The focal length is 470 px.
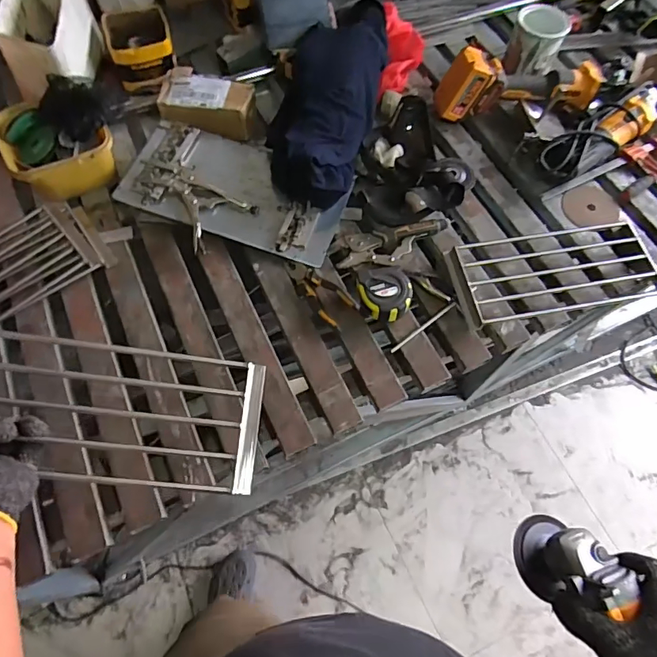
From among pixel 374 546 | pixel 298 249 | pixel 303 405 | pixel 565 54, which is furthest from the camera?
pixel 374 546

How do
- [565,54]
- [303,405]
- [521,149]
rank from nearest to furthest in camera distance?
[303,405] → [521,149] → [565,54]

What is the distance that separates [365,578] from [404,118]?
3.942ft

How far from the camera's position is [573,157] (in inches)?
32.82

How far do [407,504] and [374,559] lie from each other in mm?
187

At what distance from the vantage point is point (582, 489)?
4.744 feet

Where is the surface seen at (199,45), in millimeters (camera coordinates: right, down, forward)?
(-284, -622, 1033)

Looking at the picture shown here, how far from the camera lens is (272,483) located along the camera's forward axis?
4.453ft

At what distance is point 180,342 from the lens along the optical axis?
75.3cm

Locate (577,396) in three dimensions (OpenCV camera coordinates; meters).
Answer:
(0.838, 0.230, 1.582)

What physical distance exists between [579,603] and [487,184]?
0.683m

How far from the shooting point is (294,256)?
31.02 inches

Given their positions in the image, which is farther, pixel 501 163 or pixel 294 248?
pixel 501 163

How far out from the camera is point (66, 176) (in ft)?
2.559

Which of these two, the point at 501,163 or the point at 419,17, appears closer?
the point at 501,163

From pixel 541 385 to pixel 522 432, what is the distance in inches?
7.50

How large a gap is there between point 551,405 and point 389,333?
107.8cm

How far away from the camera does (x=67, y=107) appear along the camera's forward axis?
31.03 inches

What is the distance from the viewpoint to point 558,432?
60.44 inches

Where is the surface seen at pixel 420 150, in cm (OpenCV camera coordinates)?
(17.1, -33.2, 87.4)

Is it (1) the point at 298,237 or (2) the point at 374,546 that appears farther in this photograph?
(2) the point at 374,546

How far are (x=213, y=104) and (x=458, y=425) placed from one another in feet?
3.833

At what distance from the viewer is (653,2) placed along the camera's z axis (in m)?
1.087
